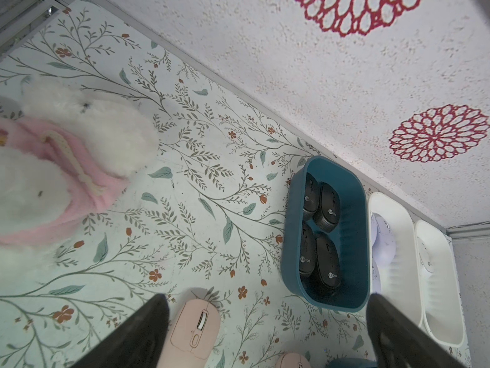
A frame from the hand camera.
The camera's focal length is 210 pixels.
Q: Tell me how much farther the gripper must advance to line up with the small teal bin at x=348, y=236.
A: 28.2 cm
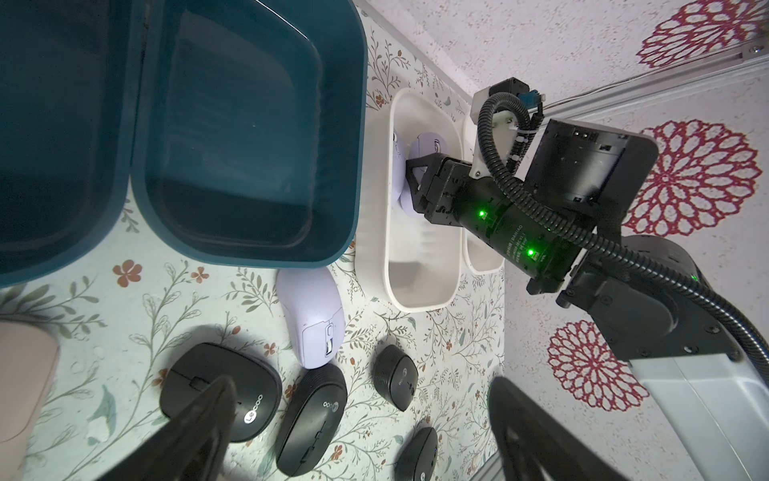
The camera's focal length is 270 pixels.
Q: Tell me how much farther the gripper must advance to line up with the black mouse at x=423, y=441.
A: 16.3 cm
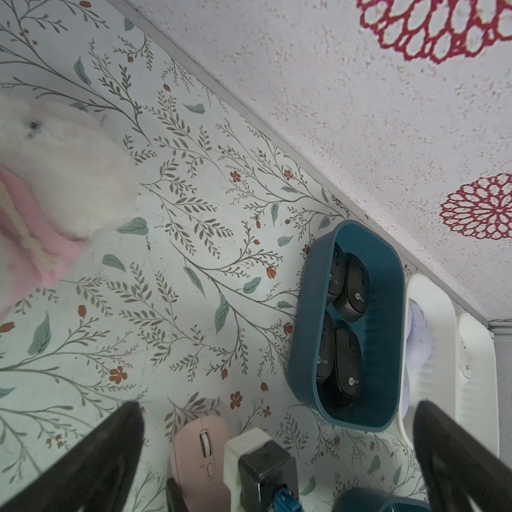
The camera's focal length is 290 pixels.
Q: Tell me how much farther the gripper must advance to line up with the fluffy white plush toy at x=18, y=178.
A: 10.5 cm
